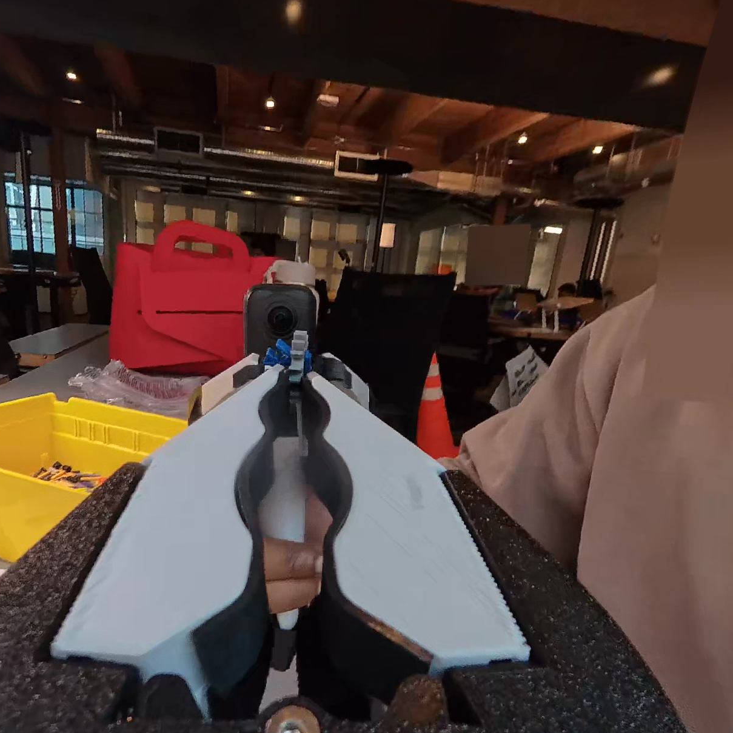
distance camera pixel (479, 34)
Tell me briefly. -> It's about 4.06 metres away.
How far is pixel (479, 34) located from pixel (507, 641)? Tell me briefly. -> Roughly 4.71 metres in a straight line.
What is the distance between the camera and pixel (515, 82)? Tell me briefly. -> Roughly 4.24 metres from the viewpoint.
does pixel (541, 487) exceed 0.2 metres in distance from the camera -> yes
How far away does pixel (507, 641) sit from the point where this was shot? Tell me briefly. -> Maybe 0.06 metres.
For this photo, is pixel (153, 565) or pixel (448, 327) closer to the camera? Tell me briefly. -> It looks like pixel (153, 565) is nearer.
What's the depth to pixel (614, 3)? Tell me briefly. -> Estimated at 4.16 metres.
